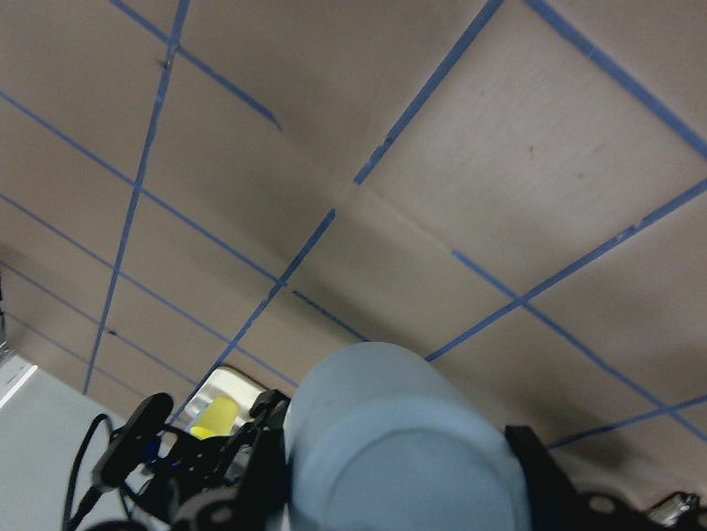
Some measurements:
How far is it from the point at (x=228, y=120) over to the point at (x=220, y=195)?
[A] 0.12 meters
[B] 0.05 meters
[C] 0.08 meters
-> A
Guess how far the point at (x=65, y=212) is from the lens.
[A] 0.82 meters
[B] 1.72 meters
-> A
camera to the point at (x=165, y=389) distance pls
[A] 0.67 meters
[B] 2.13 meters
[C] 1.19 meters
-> C
